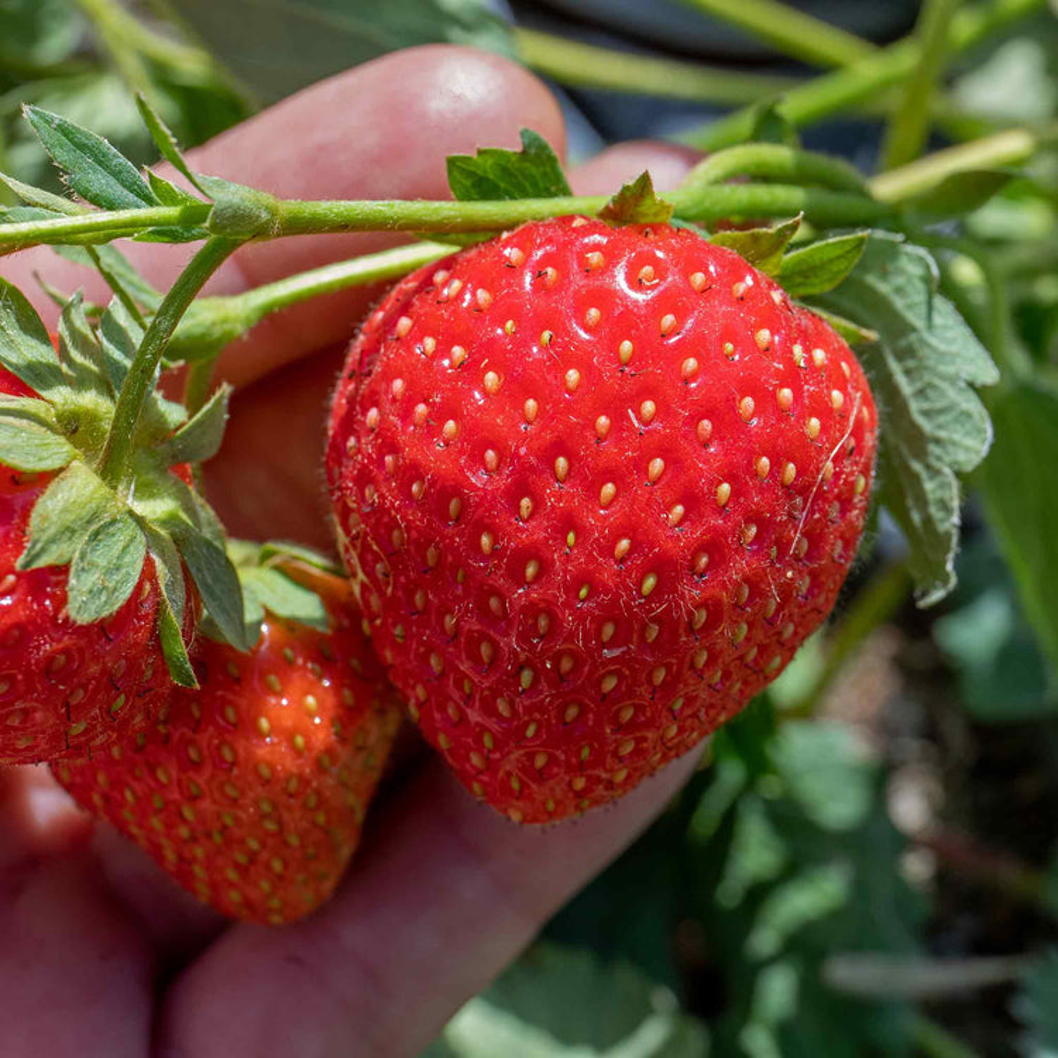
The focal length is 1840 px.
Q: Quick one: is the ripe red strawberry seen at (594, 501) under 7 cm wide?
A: Yep
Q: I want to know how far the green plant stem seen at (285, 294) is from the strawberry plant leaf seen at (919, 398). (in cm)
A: The green plant stem seen at (285, 294) and the strawberry plant leaf seen at (919, 398) sit about 4.8 cm from each other.
